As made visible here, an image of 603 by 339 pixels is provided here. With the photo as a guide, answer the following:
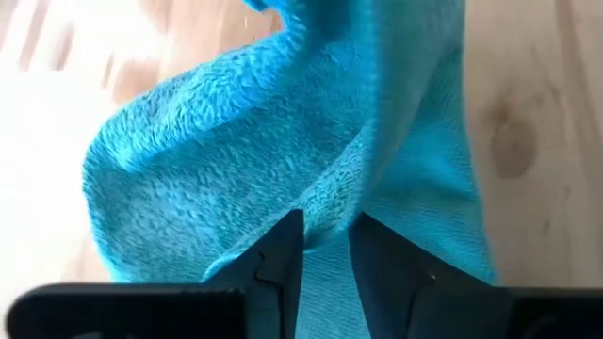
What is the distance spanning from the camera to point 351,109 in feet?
0.45

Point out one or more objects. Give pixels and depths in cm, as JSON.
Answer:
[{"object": "towel", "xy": [332, 218], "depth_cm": 10.6}]

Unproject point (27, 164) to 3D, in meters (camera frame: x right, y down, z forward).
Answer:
(-0.190, -0.006, 0.208)

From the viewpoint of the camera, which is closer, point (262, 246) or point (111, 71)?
point (262, 246)

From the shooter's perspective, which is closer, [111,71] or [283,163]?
[283,163]

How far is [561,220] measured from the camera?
12.1 centimetres

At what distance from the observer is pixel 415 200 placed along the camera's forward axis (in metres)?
0.12

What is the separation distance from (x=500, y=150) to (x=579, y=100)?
0.04 m

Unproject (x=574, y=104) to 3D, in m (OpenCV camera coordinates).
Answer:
(0.118, -0.030, 0.131)

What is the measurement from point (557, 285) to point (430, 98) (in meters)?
0.09

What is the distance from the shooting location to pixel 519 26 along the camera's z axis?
14.6 centimetres

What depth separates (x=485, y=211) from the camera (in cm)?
12.9

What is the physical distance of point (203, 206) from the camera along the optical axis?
0.14 m

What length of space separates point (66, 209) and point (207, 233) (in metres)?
0.11

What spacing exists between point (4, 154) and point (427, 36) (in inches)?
11.14

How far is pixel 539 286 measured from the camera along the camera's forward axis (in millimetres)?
117

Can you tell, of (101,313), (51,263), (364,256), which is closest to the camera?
(101,313)

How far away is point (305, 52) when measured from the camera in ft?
0.43
